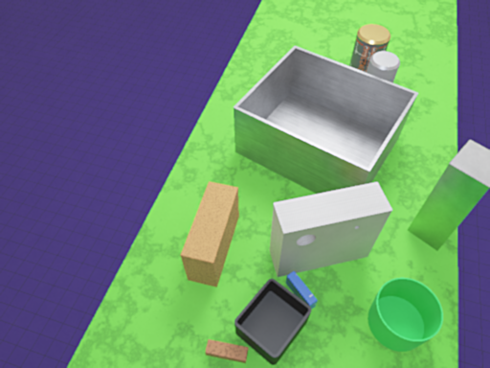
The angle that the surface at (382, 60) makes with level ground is 2°.
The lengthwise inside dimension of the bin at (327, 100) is 237 millimetres.
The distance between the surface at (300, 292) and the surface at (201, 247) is 157 millimetres.
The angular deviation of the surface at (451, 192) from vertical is 0°.
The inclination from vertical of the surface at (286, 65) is 1°.
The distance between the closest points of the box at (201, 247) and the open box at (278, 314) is 61 millimetres.
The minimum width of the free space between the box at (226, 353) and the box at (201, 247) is 80 millimetres.
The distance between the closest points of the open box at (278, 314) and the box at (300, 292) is 7 millimetres.
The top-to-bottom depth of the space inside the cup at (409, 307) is 58 millimetres.
